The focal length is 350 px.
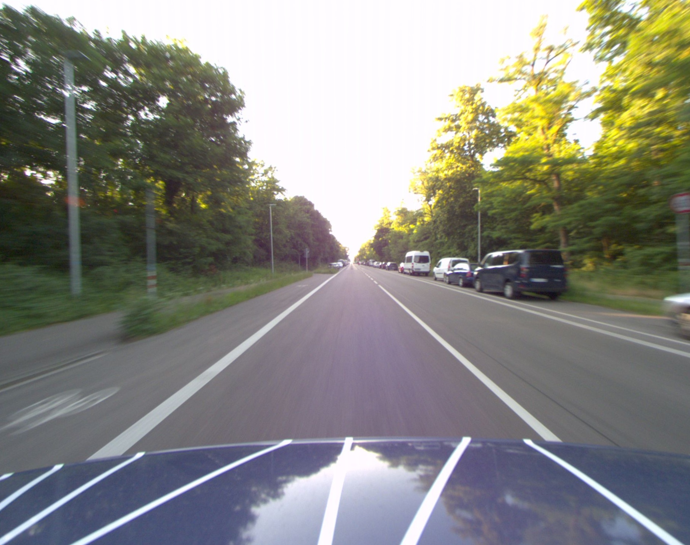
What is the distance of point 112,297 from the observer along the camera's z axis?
13448mm

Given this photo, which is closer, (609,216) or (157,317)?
(157,317)

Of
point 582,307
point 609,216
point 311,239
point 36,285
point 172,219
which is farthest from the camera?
point 311,239

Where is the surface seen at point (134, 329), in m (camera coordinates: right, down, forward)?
(-4.85, 1.31, 8.11)

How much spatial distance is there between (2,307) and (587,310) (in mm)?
17230

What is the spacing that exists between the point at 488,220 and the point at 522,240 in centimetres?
706

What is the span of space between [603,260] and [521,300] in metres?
11.0

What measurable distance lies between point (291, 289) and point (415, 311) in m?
11.9

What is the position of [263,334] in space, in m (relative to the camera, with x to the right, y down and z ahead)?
(-1.93, 1.45, 8.34)

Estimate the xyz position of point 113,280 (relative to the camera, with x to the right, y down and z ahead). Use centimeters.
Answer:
(-937, 32, 1422)

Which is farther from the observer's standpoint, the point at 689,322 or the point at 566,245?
the point at 566,245

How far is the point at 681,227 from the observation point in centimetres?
1597

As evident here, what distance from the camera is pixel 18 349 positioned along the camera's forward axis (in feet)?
24.5

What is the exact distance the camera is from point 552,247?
85.6 feet

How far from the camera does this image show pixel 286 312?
38.0ft

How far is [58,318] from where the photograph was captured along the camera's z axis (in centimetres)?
1001

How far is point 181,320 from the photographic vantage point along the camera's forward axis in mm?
9436

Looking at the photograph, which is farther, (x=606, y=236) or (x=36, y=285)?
(x=606, y=236)

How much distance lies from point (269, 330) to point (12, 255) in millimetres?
13311

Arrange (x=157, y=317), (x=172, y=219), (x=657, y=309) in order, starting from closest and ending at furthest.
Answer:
(x=157, y=317) < (x=657, y=309) < (x=172, y=219)

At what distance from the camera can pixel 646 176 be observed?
17388 millimetres

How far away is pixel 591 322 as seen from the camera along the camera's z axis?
9.19 m

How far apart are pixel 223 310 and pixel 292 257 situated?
51951mm
